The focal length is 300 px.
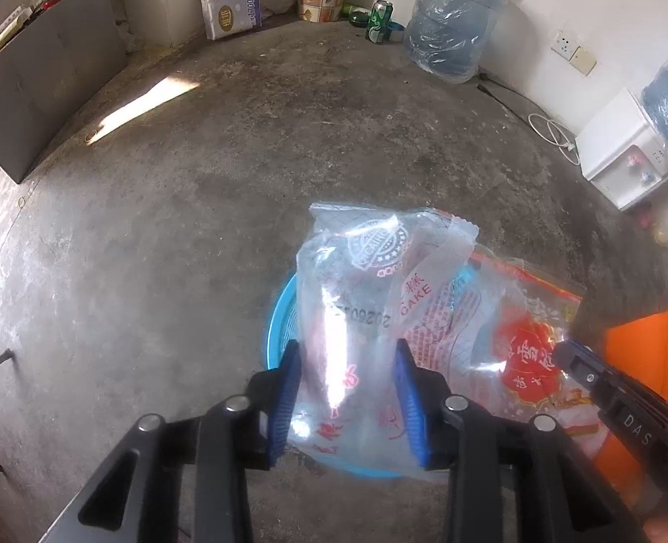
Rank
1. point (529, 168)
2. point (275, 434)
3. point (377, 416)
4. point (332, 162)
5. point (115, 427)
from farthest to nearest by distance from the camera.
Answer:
1. point (529, 168)
2. point (332, 162)
3. point (115, 427)
4. point (377, 416)
5. point (275, 434)

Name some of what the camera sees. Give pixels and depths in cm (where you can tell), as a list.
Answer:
- concrete floor [175, 218]: 51.3 cm
- blue basket [280, 325]: 26.4 cm
- clear cake wrapper [360, 305]

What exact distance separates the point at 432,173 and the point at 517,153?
1.136ft

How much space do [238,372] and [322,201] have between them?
0.341m

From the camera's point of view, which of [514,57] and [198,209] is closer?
[198,209]

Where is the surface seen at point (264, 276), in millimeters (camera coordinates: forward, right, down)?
(497, -117, 9)

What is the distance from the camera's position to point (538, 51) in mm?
659

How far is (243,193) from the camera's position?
545mm

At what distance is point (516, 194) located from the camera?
25.34 inches

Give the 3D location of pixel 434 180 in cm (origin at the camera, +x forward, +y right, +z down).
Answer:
(61.5, 21.9, -20.1)

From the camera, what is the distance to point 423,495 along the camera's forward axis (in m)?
0.402

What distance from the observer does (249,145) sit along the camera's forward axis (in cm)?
58.7

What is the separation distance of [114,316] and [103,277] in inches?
3.30

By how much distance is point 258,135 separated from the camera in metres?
0.598

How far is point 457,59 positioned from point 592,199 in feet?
2.137

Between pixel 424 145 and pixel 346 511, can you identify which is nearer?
pixel 346 511

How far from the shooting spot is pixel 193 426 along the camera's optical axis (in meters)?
0.072

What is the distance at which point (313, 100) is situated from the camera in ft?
2.151
